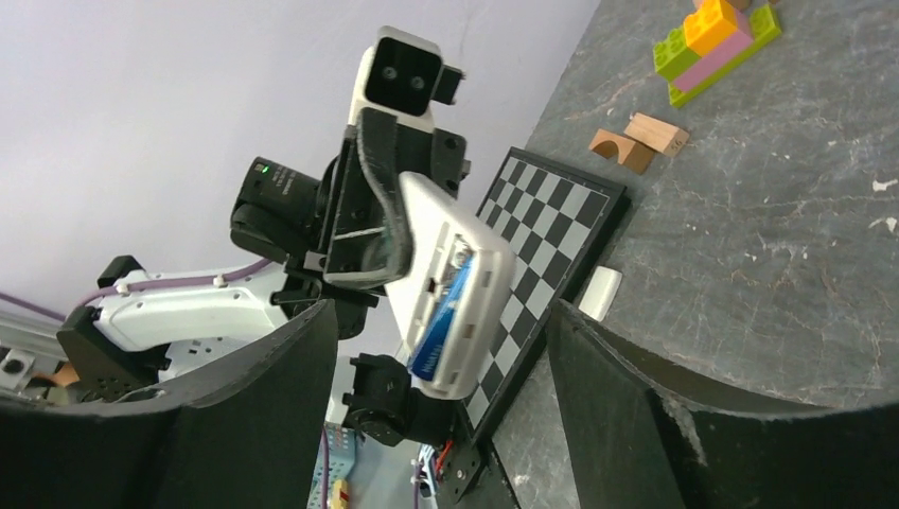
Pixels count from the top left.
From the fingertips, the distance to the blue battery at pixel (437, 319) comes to 0.9 cm.
